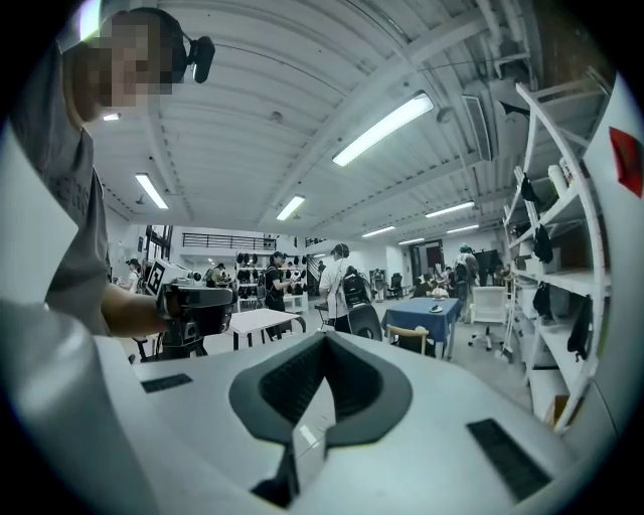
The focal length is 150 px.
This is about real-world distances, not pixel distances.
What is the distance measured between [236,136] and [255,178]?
95.2 centimetres

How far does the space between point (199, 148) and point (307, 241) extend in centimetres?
381.8

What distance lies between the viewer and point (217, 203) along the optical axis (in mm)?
2998

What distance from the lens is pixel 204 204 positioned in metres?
2.907

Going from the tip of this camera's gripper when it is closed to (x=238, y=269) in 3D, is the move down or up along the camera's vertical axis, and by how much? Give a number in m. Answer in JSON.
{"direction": "down", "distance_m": 0.254}

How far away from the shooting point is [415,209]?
3.891 metres

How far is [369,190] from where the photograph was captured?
305.3 cm

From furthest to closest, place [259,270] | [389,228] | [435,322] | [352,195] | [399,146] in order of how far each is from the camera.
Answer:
[389,228] > [259,270] > [352,195] > [399,146] > [435,322]

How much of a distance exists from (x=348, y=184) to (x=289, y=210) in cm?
132.6

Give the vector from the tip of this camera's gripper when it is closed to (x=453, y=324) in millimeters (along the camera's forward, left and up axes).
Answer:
(1363, -1618, -794)

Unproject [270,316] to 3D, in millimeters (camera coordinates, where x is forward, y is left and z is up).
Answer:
(1559, 603, -657)

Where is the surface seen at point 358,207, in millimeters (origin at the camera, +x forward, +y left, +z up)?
(3666, -854, 1242)

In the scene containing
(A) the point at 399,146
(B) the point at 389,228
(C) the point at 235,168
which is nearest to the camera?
(A) the point at 399,146

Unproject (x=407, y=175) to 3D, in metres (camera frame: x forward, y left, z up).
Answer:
(2.436, -1.538, 1.526)

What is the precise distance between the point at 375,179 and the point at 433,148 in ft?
3.793

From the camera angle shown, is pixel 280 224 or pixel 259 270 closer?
pixel 259 270

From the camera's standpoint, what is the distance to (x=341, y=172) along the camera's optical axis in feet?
7.970

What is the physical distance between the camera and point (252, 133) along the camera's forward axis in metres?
1.453

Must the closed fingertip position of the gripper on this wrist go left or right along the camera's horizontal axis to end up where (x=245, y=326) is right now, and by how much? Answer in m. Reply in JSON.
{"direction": "left", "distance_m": 0.709}

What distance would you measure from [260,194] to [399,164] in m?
2.740

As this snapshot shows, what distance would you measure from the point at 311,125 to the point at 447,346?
3.314 metres

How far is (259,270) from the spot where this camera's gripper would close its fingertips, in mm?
4079

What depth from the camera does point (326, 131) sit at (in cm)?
138.2

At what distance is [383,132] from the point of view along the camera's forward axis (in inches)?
46.19

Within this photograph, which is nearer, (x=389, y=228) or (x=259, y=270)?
(x=259, y=270)

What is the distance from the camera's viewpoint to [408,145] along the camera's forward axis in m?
1.717
